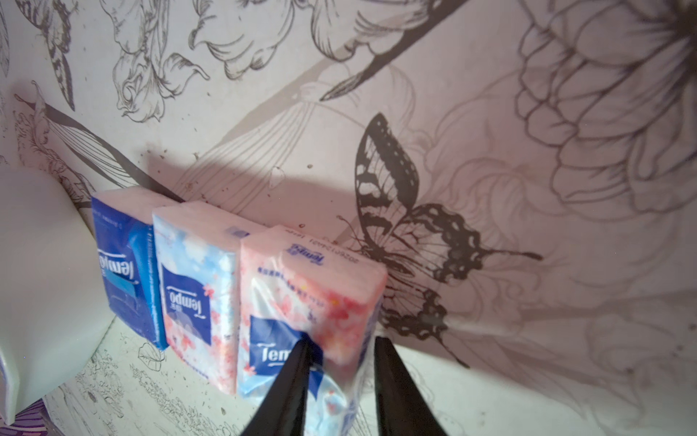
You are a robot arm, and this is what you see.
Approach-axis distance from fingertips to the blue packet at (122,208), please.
4.8 centimeters
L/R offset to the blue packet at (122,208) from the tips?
left: 11.3 centimeters
